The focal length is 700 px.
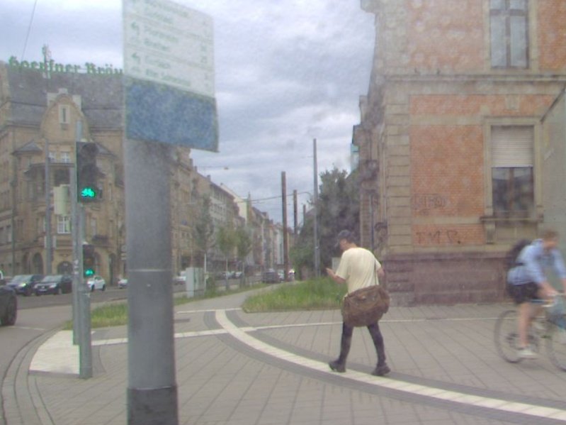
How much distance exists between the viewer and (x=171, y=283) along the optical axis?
6443 mm

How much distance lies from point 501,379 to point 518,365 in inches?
37.7

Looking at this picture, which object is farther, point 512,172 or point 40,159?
point 40,159

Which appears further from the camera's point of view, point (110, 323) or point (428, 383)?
point (110, 323)

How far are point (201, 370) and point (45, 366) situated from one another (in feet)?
10.2

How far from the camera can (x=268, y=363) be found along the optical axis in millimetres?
10090

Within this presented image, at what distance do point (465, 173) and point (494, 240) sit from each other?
212cm

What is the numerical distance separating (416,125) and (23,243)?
70.0 metres

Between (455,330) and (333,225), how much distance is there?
172 ft

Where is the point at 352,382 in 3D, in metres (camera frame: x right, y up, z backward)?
(0.83, -1.94, -8.18)

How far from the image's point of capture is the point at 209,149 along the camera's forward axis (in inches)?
268

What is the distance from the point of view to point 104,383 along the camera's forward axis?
31.2ft

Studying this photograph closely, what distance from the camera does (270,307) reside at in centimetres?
2073

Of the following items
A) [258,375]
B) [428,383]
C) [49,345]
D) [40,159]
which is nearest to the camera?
[428,383]

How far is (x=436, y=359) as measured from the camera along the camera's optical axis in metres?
9.28

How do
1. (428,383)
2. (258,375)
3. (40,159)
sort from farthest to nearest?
(40,159) → (258,375) → (428,383)

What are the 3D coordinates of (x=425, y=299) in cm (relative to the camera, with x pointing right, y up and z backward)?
(421, -246, -2009)

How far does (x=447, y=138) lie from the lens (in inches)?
808

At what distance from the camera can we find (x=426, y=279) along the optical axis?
66.4 ft

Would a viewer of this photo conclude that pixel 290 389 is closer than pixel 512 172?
Yes

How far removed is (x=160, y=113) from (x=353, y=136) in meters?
48.0

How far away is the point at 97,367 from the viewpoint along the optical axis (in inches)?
438

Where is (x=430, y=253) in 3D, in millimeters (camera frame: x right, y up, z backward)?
(4365, -1143, -20238)
